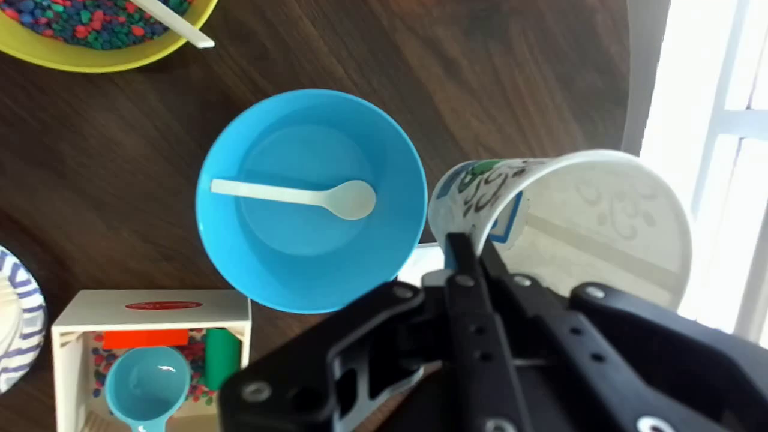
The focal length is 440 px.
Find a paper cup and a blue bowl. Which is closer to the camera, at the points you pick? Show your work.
Paper cup: at (473, 189), depth ≈ 19.1 cm
Blue bowl: at (311, 273), depth ≈ 39.2 cm
Compare the depths: 19.1 < 39.2
Answer: paper cup
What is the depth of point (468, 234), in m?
0.165
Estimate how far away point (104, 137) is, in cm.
33.8
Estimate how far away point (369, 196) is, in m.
0.404
